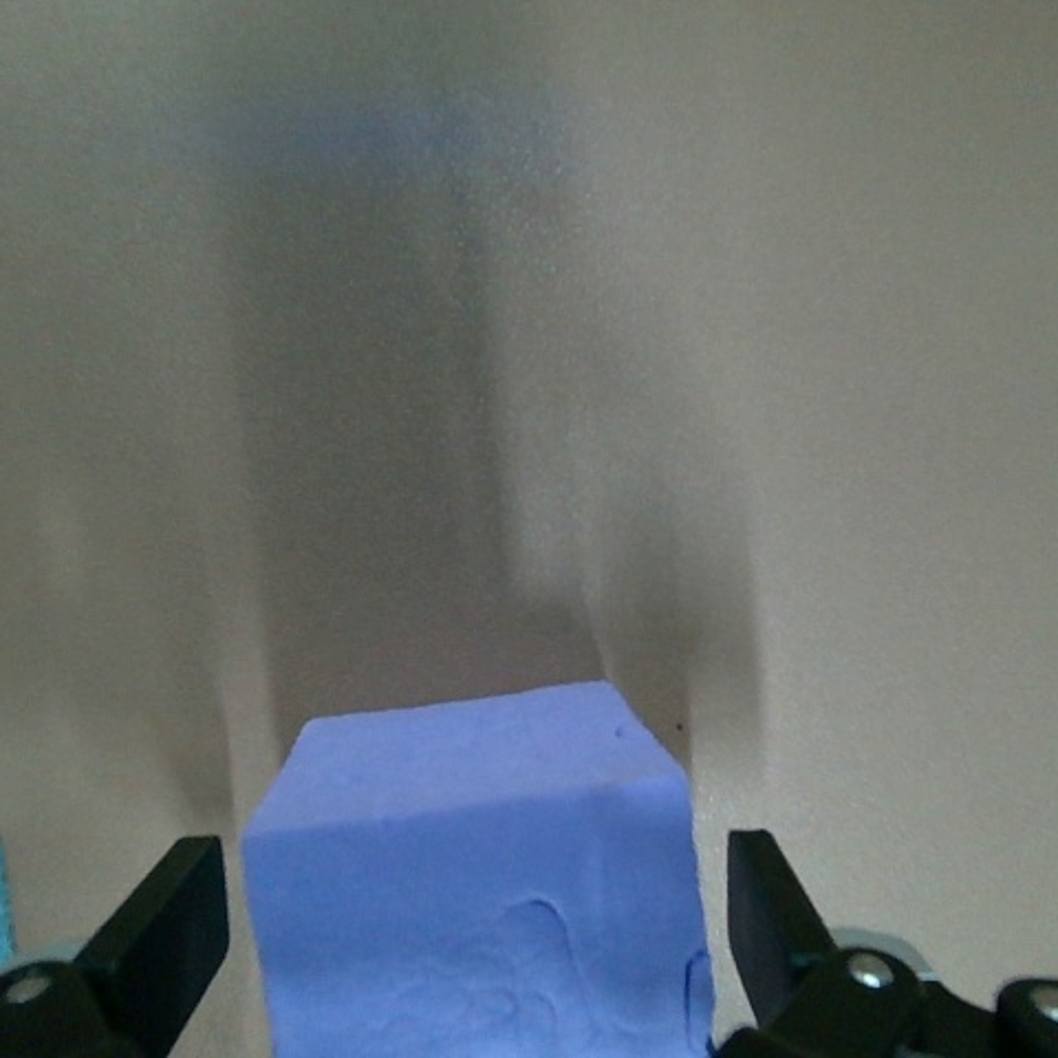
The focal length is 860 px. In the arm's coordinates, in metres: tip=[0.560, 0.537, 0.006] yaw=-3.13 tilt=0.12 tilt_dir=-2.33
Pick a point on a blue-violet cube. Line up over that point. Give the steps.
Blue-violet cube: at (477, 882)
Going straight down, the gripper lands at: (478, 842)
Error right in the image ≈ -0.002 m
Error up in the image ≈ 0.016 m, after correcting for the viewing angle (in raw pixels, the point is below the landing spot)
Image right, in the arm's axes = (cos(yaw), sin(yaw)) = (cos(-3.13), sin(-3.13)) = (-1.000, -0.012)
Image up, in the arm's axes = (-sin(yaw), cos(yaw)) = (0.012, -1.000)
Move = error right × image right + error up × image up = -0.002 × (-1.000, -0.012) + 0.016 × (0.012, -1.000) = (0.002, -0.016) m
Target = tip + move = (0.560, 0.537) + (0.002, -0.016) = (0.562, 0.521) m
Distance to move = √(0.002² + (-0.016)²) = 0.016 m
Lined up already (within 0.02 m)? 0.016 < 0.02, so yes
